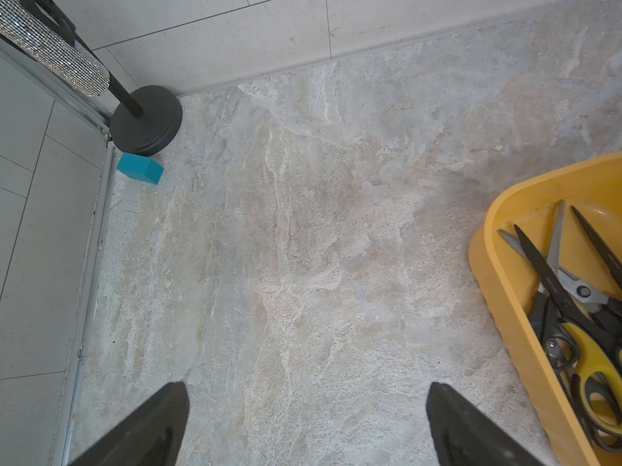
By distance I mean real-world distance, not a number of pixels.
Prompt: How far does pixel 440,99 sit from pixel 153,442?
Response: The Euclidean distance from pixel 153,442 to pixel 440,99 measures 0.392 metres.

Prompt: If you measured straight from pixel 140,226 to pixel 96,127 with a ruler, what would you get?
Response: A string stretched from pixel 140,226 to pixel 96,127 would measure 0.212 metres.

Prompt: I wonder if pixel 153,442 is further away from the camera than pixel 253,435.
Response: No.

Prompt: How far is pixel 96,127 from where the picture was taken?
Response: The camera depth at pixel 96,127 is 0.434 metres.

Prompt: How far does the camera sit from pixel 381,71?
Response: The camera is separated from pixel 381,71 by 0.359 metres.

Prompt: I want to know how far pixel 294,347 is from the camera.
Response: The distance from the camera to pixel 294,347 comes out to 0.271 metres.

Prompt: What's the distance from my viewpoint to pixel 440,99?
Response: Pixel 440,99 lies at roughly 0.331 metres from the camera.

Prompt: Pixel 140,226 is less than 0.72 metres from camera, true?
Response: Yes.

